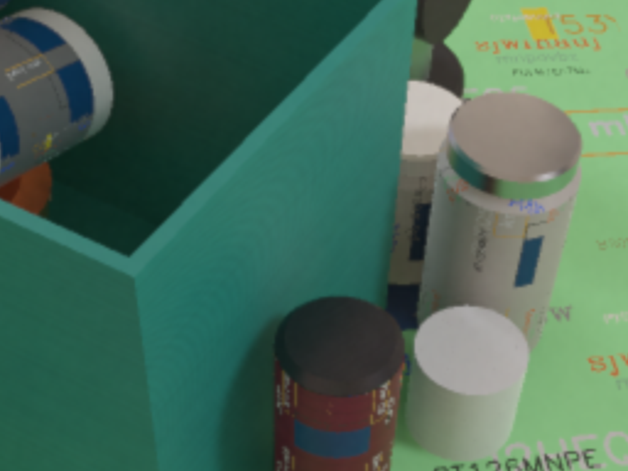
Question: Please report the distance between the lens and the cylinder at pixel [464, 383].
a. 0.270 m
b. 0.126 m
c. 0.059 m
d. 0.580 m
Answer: d

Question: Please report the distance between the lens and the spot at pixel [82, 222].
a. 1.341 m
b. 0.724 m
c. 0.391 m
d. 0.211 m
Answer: b

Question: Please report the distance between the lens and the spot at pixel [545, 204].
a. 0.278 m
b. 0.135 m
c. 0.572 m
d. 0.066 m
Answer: c

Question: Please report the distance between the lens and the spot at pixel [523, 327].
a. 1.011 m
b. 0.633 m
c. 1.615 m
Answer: b

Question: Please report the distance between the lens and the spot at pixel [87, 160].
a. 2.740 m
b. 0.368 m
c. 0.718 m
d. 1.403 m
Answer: c

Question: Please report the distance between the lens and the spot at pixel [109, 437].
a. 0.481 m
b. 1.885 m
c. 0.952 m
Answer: a

